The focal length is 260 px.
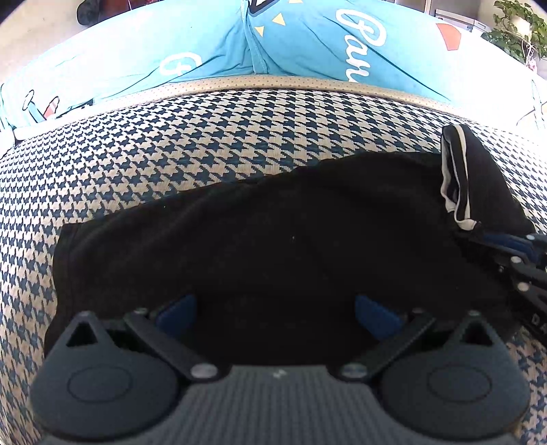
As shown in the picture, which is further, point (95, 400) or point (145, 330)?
point (145, 330)

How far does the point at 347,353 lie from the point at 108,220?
0.191m

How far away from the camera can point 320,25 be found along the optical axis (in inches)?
11.14

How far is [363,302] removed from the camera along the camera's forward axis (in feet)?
0.404

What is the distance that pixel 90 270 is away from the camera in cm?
14.4

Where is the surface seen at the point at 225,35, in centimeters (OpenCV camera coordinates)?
(-8.0, -30.4, 29.2)

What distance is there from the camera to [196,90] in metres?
0.325

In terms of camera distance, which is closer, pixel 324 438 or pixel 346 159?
pixel 324 438

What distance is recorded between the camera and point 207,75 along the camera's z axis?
0.333m

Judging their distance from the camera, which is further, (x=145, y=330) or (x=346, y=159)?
(x=346, y=159)

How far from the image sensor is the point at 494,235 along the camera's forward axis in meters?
0.142

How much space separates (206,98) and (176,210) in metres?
0.220

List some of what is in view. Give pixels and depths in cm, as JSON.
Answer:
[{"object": "black garment", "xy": [274, 240], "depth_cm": 16.3}, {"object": "houndstooth seat cushion", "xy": [171, 151], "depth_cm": 24.0}, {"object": "striped hem", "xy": [458, 178], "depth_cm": 16.0}]

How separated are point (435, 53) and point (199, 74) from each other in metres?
0.399

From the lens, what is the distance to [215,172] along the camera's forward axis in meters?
0.220

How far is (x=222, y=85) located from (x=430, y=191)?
0.316 m

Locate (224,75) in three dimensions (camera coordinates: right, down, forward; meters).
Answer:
(-0.084, -0.249, 0.333)

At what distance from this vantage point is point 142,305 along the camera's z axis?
136 mm
